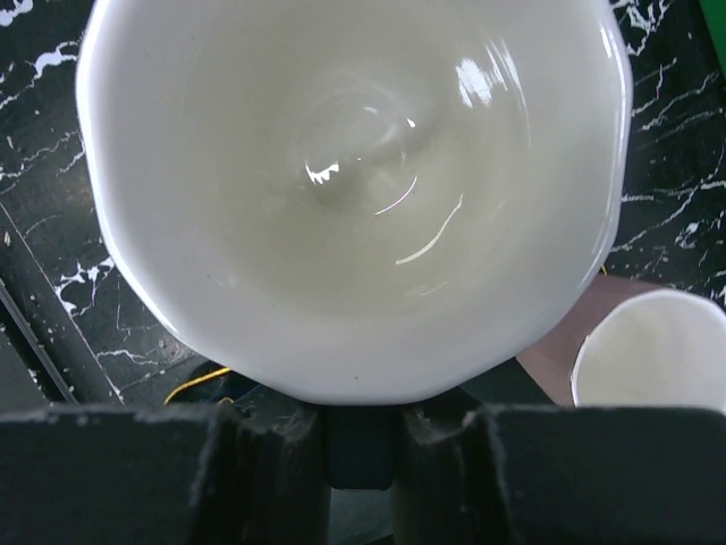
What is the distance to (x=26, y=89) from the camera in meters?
0.279

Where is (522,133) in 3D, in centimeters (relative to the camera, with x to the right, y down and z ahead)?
(3.1, -2.9, 8.8)

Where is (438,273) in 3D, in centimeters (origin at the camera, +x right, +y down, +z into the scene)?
(1.5, -0.1, 9.3)

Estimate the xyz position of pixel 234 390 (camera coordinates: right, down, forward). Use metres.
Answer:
(-0.093, 0.078, 0.308)

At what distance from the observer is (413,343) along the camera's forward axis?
0.267 ft

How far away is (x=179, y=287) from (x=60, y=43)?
29.9cm

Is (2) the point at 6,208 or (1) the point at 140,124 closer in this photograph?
(1) the point at 140,124

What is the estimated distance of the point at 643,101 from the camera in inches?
11.67

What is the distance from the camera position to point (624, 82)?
0.239 feet

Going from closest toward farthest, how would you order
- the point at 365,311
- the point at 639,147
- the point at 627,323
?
the point at 365,311 < the point at 627,323 < the point at 639,147

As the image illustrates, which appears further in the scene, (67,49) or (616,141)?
(67,49)

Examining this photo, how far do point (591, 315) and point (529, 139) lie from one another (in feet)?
0.489

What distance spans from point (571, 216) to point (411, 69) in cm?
5.5

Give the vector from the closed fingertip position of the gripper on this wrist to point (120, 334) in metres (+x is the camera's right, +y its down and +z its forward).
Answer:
(-0.170, 0.020, 0.157)

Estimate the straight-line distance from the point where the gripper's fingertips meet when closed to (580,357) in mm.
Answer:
110

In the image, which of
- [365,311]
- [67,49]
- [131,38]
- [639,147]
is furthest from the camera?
[639,147]

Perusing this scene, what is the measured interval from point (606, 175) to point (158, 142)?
7.6 centimetres

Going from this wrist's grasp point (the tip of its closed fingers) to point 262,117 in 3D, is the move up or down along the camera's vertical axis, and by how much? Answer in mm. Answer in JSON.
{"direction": "up", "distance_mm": 56}

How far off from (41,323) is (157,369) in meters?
0.084

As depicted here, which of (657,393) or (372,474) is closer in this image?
(372,474)

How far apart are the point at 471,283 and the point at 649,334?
15.9 centimetres

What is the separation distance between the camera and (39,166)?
28.7 centimetres

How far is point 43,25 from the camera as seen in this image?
274 millimetres

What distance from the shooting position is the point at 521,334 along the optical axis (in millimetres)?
77

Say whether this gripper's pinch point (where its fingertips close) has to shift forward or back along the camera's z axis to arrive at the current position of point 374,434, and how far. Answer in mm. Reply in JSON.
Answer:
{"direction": "back", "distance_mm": 60}

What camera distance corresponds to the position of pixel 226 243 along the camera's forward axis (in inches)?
3.30

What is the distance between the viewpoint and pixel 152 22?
66 millimetres
